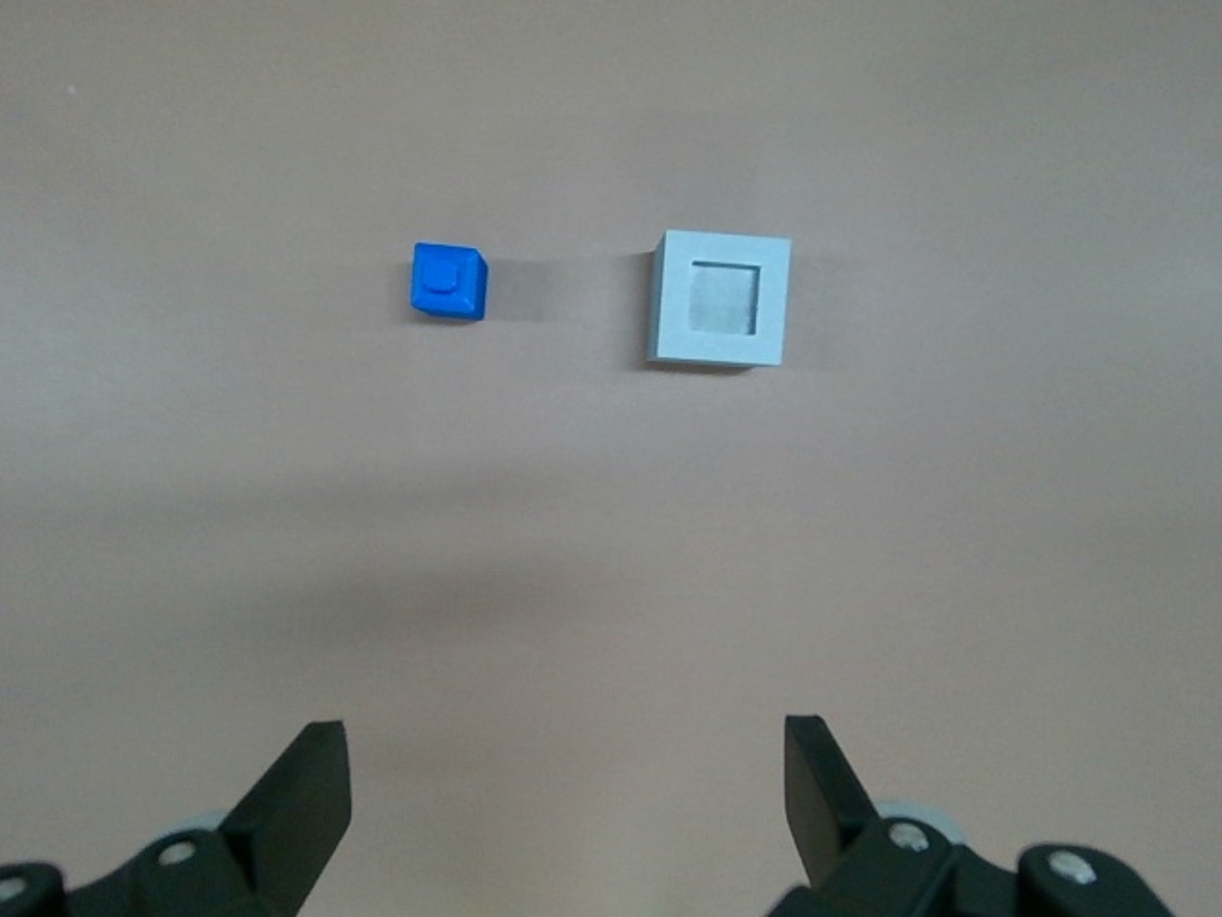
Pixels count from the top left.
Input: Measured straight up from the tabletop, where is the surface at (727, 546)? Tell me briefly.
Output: Its height is 0.000 meters.
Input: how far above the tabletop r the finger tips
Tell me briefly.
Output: I'd estimate 0.457 meters.
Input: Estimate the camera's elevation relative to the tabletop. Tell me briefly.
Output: The camera is at 0.606 meters.
